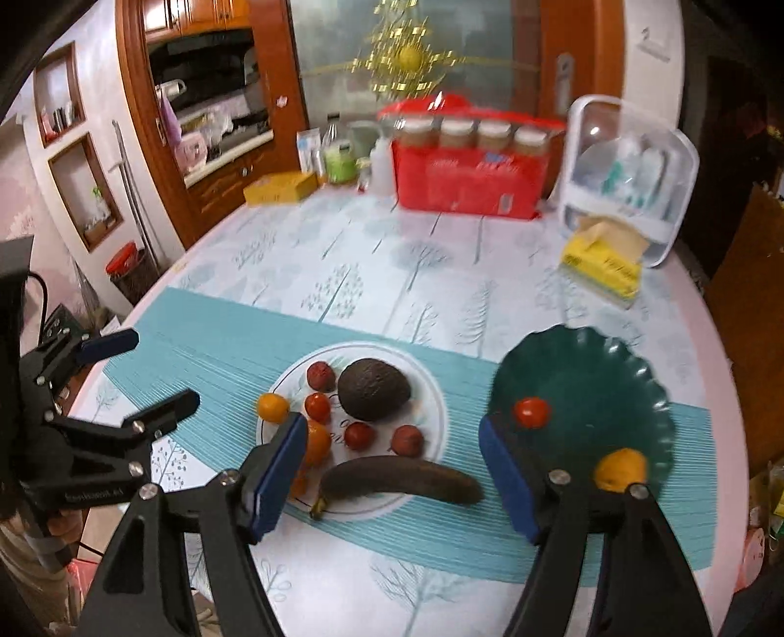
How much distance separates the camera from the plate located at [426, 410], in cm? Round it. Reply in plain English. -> The plate located at [426, 410] is at a depth of 30 cm.
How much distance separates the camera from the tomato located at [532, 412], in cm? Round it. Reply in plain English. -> The tomato located at [532, 412] is at a depth of 26 cm.
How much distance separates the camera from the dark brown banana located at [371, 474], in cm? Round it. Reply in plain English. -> The dark brown banana located at [371, 474] is at a depth of 23 cm.
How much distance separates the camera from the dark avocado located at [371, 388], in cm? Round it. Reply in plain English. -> The dark avocado located at [371, 388] is at a depth of 26 cm.
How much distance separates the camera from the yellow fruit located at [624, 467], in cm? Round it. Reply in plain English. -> The yellow fruit located at [624, 467] is at a depth of 18 cm.
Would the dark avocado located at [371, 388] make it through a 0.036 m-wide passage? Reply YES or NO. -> NO
